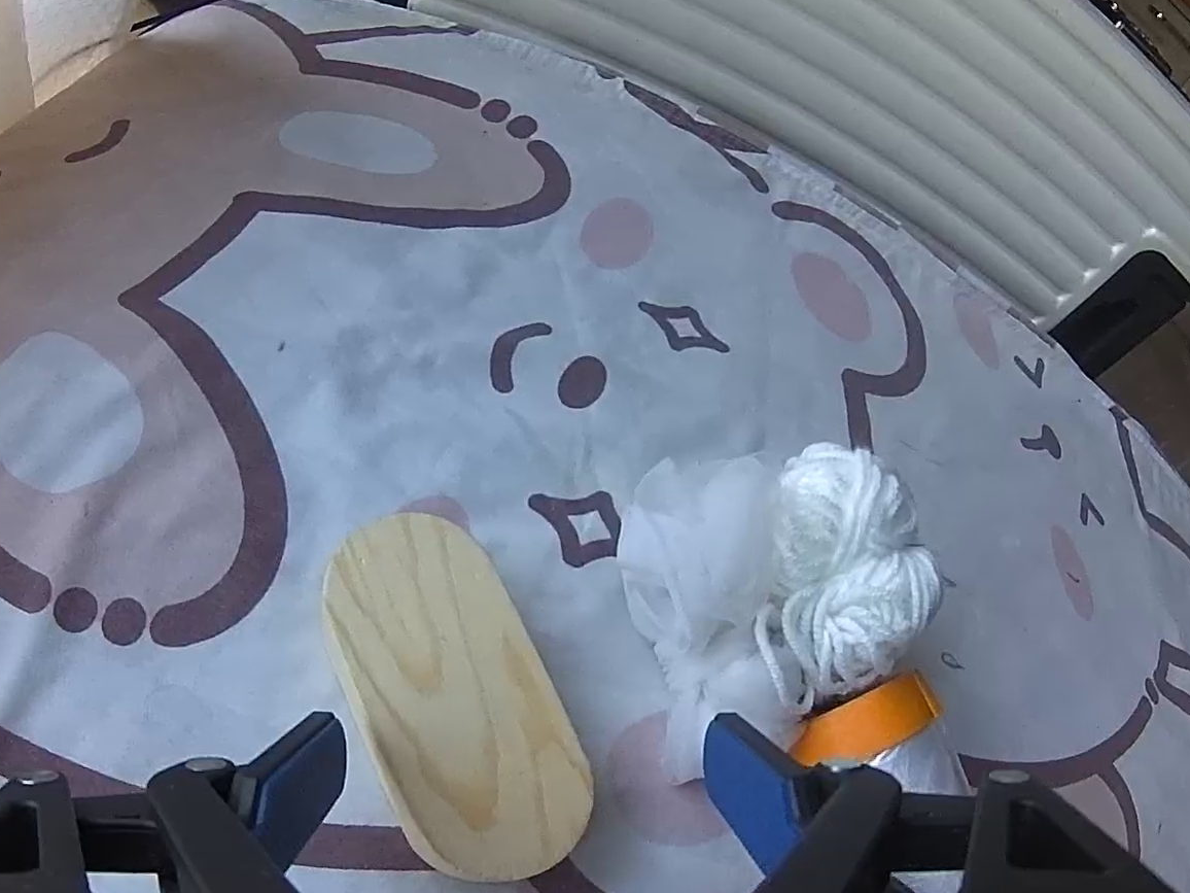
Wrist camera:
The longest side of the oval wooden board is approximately 9.1 cm.
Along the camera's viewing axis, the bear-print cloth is 16.8 cm out.
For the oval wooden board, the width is 4.6 cm.
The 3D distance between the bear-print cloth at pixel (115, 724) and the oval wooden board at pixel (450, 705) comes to 8.5 cm.
